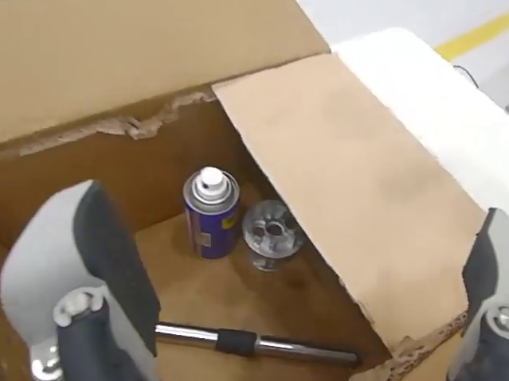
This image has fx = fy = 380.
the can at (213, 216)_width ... 42 millimetres
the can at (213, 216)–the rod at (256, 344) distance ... 115 millimetres
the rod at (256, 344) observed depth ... 318 millimetres
